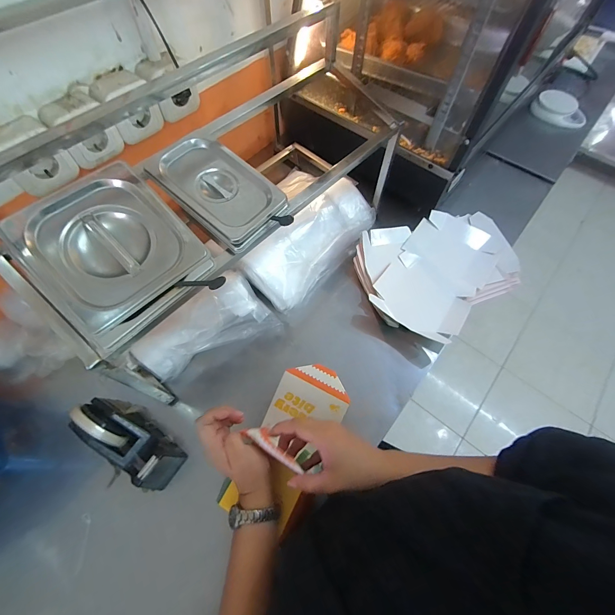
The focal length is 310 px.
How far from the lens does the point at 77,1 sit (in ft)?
1.35

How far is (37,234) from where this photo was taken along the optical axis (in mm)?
360

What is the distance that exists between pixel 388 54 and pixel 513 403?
1.46 meters

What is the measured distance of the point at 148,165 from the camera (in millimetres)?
412

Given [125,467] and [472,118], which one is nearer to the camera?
[125,467]

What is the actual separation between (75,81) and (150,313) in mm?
386

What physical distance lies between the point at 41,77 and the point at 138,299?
0.36 meters

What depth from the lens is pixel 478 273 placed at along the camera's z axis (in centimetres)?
64.0

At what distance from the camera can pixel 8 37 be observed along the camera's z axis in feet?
1.28

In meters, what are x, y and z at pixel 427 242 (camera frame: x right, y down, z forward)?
(0.259, -0.141, 0.672)

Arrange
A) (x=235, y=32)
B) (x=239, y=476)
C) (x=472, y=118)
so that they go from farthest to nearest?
1. (x=235, y=32)
2. (x=472, y=118)
3. (x=239, y=476)

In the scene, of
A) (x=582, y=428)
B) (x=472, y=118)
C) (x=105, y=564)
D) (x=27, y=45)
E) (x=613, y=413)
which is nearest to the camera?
(x=27, y=45)

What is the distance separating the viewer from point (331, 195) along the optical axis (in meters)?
0.66

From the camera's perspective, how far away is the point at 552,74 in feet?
2.88

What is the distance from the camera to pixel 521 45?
0.44 meters

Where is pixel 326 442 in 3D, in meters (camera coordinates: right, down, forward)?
(0.021, 0.150, 0.344)

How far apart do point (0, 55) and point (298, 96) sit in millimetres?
531

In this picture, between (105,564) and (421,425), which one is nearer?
(105,564)

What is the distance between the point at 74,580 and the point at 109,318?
0.39 meters

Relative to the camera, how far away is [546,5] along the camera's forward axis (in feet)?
1.33

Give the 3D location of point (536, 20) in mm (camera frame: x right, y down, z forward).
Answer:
(307, -385, 417)

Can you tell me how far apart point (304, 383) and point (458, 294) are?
0.38 m

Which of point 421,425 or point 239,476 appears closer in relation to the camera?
point 239,476
